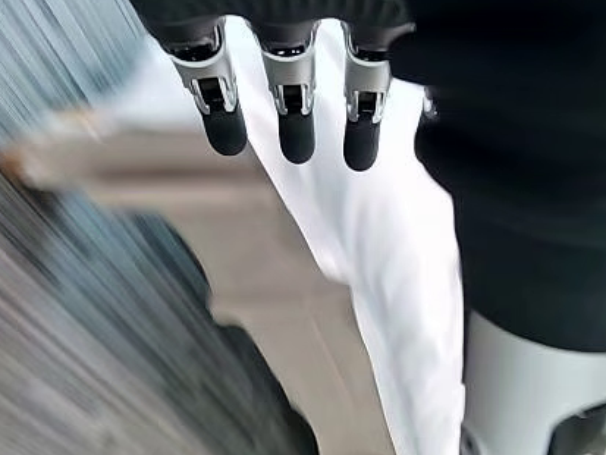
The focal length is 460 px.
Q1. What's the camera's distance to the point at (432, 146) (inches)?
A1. 2.8 inches

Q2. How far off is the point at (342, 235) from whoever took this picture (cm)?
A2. 46.9 centimetres

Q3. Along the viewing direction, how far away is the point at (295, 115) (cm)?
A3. 18.5 centimetres

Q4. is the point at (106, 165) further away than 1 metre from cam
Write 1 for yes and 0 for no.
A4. 0

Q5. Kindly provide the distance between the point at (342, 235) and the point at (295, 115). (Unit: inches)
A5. 11.5 inches

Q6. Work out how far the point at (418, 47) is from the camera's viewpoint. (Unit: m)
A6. 0.062 metres

